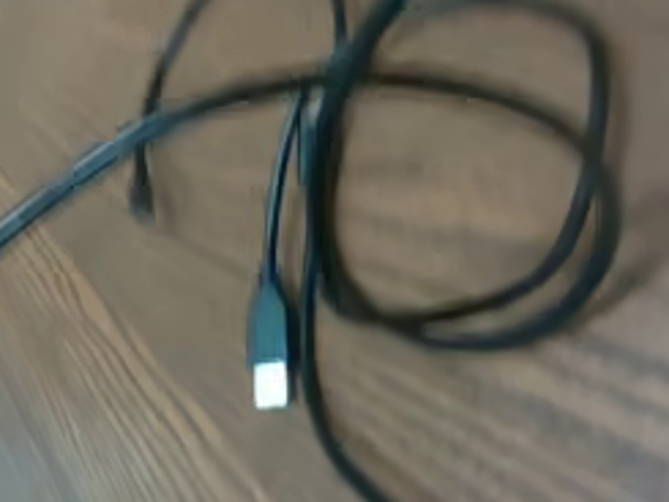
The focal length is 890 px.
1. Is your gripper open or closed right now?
I can't tell, because no part of my gripper is visible in this view.
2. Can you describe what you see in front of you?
I see dark cables lying on a brown surface with a wood-grain look, some of them looped into a rough coil. The picture is quite blurry.
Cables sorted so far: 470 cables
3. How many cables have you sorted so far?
I have sorted 470 cables so far.
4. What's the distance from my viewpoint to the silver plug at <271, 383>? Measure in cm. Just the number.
30.6
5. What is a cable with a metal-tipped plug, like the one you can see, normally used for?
It is normally used to connect electronic devices so they can carry data or power.
